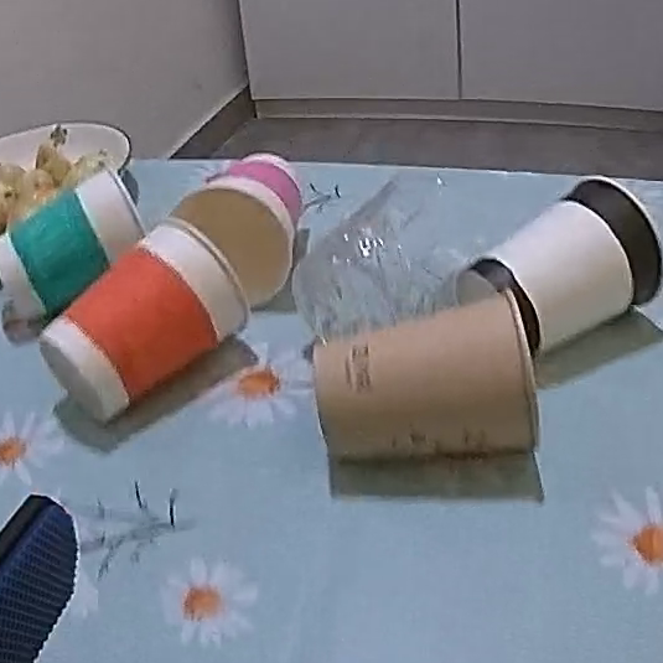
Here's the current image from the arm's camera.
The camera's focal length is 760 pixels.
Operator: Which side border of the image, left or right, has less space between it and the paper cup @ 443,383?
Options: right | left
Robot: right
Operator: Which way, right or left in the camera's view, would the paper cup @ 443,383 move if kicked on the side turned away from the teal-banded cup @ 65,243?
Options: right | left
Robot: left
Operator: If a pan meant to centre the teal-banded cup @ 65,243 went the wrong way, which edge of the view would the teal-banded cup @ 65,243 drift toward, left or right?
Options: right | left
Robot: left
